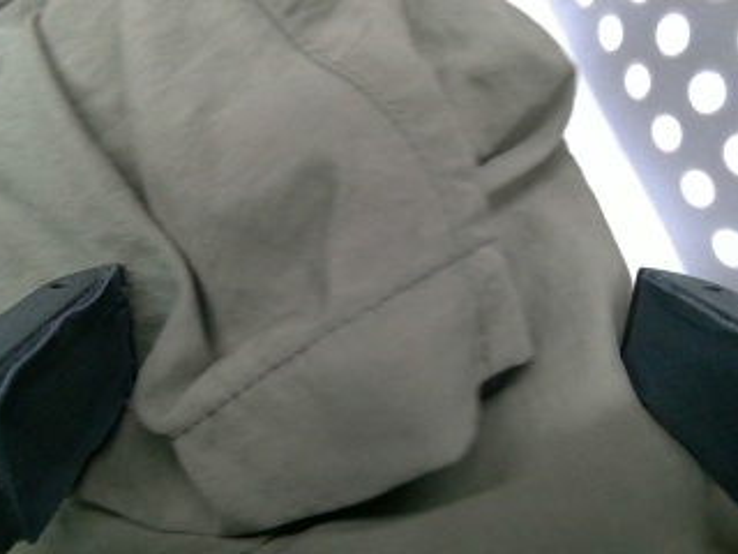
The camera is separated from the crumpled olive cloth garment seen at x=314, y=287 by 7.7 cm.
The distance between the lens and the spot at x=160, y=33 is 8.4 cm.
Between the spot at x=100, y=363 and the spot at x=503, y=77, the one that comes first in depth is the spot at x=100, y=363.
